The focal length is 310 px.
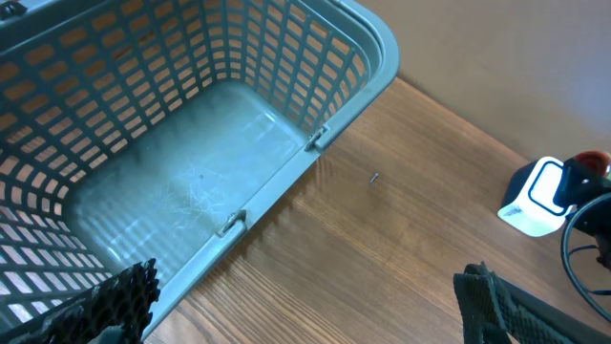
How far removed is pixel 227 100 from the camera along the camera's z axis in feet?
1.838

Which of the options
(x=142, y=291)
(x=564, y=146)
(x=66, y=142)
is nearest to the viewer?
(x=142, y=291)

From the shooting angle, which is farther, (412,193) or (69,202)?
(412,193)

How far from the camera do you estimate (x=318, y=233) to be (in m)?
0.522

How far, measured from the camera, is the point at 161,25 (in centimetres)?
40.0

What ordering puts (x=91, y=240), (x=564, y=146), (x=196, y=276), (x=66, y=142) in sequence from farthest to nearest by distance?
1. (x=564, y=146)
2. (x=91, y=240)
3. (x=66, y=142)
4. (x=196, y=276)

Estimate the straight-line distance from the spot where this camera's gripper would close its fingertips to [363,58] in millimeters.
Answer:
322

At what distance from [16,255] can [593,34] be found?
2.451 feet

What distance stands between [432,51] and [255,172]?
416 millimetres

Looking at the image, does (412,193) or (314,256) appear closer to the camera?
(314,256)

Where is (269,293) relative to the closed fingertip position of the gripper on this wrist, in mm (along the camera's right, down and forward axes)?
(-55, 152, 379)

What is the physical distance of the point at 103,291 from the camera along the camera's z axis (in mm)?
75

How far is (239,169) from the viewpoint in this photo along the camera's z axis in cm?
51.6

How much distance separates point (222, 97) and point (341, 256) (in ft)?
1.141

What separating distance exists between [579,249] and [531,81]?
13.11 inches

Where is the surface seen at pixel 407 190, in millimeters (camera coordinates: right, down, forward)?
(189, 33, 580)

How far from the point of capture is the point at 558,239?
1.947 feet

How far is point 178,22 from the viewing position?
415mm

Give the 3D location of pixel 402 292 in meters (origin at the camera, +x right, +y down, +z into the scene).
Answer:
(0.158, 0.197, 0.507)

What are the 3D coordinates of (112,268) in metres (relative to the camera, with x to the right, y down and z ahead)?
(-0.273, 0.134, 0.432)

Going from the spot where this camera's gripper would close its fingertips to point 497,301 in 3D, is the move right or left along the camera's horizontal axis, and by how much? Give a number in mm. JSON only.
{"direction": "right", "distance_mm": 48}

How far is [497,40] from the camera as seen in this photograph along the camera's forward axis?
0.520 metres

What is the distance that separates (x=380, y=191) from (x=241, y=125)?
27.9cm

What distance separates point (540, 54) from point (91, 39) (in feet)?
2.115

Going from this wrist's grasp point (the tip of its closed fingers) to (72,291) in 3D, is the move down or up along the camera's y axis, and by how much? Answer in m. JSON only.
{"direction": "down", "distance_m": 0.080}

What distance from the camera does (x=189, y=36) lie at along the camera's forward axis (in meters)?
0.446
